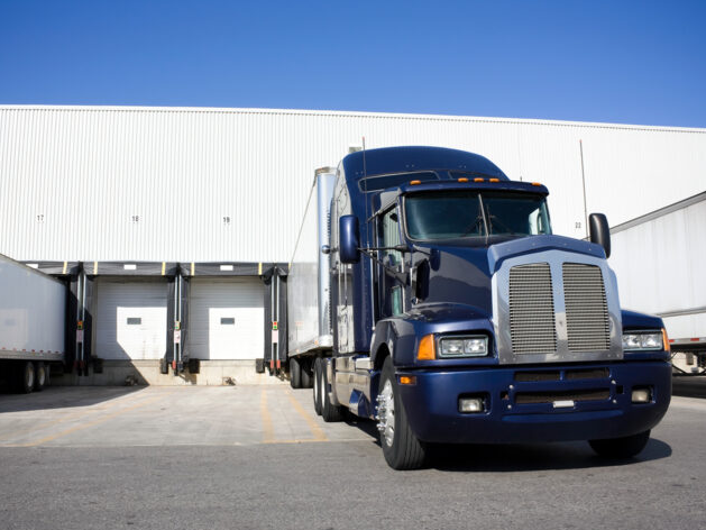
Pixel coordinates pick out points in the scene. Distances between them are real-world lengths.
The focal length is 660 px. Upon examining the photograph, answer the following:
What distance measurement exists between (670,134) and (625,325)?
30.4m

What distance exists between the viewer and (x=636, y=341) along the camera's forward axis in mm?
5649

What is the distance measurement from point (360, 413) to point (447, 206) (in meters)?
2.35

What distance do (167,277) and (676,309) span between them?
741 inches

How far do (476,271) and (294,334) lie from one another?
37.8ft

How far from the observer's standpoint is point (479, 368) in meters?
5.22

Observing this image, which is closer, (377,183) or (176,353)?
(377,183)

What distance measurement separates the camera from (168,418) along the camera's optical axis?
11642 mm

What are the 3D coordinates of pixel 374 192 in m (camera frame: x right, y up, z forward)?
(0.25, 0.87, 7.92)

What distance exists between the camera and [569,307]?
5.46 metres

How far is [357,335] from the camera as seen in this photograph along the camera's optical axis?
7.70 m

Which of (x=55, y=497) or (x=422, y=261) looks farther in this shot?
(x=422, y=261)

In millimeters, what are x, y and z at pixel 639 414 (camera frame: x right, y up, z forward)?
(2342, -1228, 5466)

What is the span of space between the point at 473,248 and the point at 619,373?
1.58m

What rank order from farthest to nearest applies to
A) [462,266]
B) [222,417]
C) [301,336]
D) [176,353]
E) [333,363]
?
[176,353] → [301,336] → [222,417] → [333,363] → [462,266]

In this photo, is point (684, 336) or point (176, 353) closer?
point (684, 336)

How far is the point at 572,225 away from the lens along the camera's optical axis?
3072 cm

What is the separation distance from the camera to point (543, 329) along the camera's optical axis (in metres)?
5.34

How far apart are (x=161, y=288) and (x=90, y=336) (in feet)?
11.5

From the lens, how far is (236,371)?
2638cm

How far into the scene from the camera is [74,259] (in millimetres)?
27110

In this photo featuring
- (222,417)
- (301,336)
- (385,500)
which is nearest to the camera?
(385,500)

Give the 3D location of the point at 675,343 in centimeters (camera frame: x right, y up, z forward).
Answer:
(651, -158, 1355)
